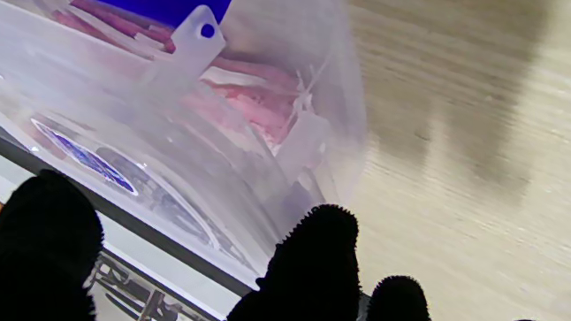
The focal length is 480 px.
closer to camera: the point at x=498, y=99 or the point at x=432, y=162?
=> The point at x=498, y=99 is closer.
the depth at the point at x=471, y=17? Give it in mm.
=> Close to 127 mm.
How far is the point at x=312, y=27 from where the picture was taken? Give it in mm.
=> The depth is 160 mm.
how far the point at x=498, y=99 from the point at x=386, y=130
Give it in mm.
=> Around 47 mm.
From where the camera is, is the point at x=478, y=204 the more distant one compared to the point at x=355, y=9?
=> yep
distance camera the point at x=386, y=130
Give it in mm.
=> I'd say 186 mm.
